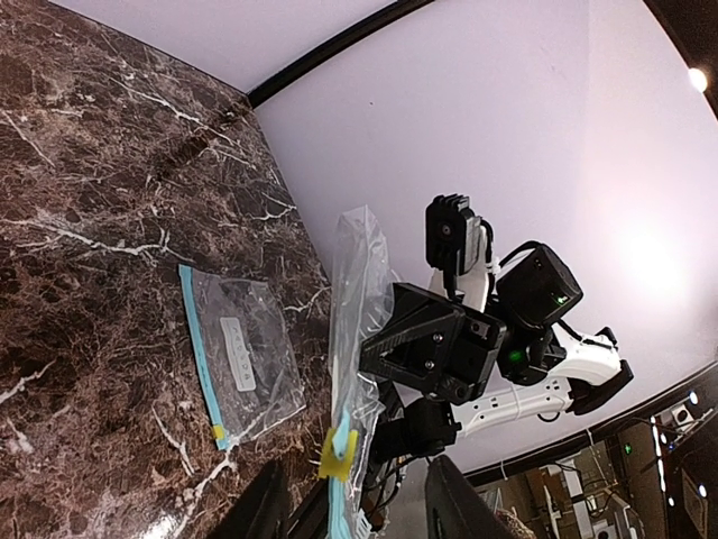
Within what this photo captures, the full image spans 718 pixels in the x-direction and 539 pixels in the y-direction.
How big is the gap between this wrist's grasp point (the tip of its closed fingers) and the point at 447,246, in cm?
20.1

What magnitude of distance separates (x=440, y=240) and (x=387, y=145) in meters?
0.560

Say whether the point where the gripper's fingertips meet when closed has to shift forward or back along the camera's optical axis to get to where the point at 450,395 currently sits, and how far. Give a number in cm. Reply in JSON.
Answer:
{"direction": "forward", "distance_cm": 17.4}

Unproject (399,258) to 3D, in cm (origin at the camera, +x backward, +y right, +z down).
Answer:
(-78.6, 10.4, -2.5)

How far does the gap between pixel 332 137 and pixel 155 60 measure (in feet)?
1.374

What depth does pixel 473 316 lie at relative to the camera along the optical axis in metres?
0.274

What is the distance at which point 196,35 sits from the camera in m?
0.572

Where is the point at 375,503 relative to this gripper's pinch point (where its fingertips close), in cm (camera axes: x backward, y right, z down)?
(-42.9, 3.8, 30.5)

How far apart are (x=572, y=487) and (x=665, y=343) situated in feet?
1.198

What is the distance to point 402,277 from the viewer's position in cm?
78.7

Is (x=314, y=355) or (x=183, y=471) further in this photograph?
(x=314, y=355)

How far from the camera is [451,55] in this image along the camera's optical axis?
2.342 feet

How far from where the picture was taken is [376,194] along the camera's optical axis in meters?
0.793

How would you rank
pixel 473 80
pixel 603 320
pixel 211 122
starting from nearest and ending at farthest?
pixel 211 122 < pixel 603 320 < pixel 473 80

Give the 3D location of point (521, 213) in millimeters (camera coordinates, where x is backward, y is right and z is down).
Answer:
(-699, 337, -112)

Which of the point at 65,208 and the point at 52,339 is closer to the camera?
the point at 52,339

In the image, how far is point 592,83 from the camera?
2.029 feet

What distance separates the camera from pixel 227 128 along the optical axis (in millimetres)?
640

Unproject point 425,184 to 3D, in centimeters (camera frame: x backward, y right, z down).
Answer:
(-75.7, 15.5, -17.5)

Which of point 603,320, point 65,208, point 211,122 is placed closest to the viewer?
point 65,208

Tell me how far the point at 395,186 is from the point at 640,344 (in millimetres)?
618

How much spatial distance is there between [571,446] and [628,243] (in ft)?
1.428

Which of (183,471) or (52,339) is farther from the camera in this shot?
(183,471)

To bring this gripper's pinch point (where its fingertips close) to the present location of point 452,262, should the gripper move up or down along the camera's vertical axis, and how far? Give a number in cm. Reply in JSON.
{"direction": "up", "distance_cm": 6.0}

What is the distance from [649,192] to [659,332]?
28.8 centimetres

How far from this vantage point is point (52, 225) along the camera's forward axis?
0.265m

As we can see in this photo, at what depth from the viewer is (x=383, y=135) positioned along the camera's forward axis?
0.778 metres
